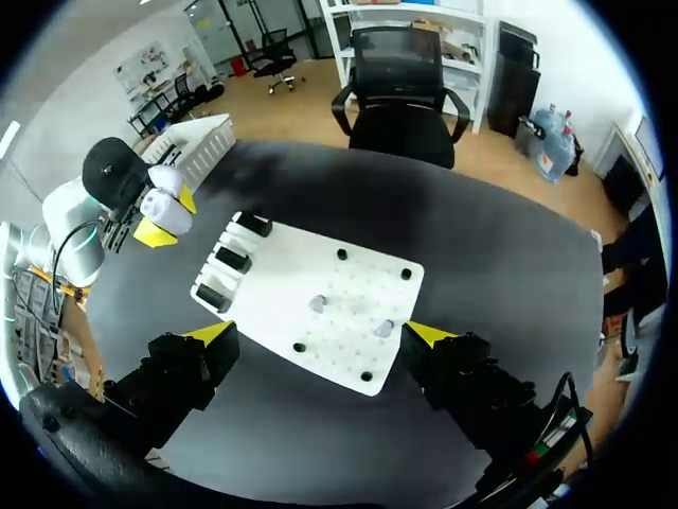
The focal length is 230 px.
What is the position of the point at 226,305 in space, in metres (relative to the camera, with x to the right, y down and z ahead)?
(-0.130, 0.076, 0.263)

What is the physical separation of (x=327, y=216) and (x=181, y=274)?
0.884 ft

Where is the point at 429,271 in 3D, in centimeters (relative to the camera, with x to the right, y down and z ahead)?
(12.3, 3.0, 24.9)

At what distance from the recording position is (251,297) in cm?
27.7

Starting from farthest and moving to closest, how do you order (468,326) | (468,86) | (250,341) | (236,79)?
(236,79), (468,86), (250,341), (468,326)

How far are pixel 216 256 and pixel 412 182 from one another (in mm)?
306

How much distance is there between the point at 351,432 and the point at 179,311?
30.5cm

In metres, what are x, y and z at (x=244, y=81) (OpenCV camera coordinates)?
(-1.483, -2.992, 3.024)

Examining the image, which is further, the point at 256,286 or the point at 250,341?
the point at 256,286

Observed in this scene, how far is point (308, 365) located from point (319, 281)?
0.100 m

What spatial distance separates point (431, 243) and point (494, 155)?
5.232 feet

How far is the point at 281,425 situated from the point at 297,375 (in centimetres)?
7.1

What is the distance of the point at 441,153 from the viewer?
2.558 ft

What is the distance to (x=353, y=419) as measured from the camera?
190mm

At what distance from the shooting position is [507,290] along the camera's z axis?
0.211m

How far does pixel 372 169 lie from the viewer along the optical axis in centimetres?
34.4

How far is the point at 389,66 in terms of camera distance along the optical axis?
2.608 ft

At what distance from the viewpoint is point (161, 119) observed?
2.283 metres

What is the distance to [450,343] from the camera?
0.243 ft

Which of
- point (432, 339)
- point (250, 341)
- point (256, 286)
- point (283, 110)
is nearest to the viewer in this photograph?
point (432, 339)

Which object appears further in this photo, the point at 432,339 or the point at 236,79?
the point at 236,79

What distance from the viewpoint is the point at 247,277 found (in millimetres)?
291

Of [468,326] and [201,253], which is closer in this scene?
[468,326]
